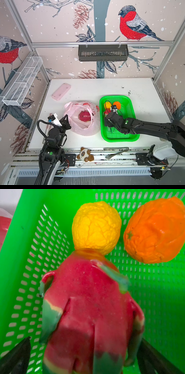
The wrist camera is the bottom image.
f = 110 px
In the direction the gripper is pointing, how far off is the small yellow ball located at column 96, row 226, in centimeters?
7.9 cm
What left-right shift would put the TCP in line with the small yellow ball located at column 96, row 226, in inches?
Right: 0.7 in
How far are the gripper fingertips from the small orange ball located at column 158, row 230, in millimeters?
130 mm
